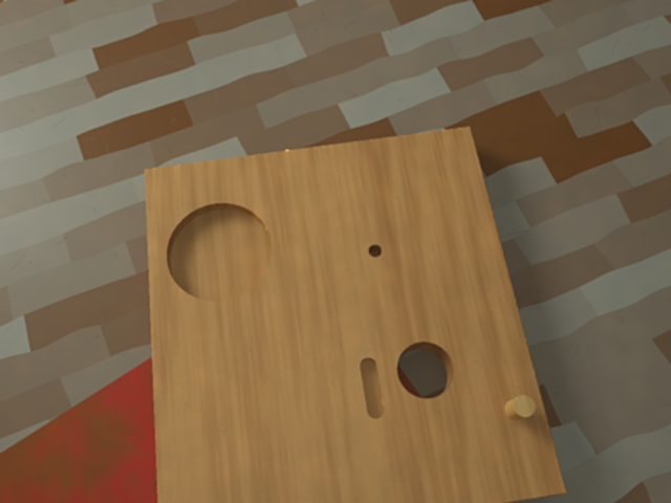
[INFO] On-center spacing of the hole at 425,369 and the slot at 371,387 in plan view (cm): 2.5 centimetres
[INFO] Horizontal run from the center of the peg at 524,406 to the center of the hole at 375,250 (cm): 9.2 centimetres
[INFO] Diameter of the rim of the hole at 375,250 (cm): 0.6 centimetres
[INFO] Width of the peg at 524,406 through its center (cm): 0.9 centimetres
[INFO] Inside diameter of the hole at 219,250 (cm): 4.9 centimetres
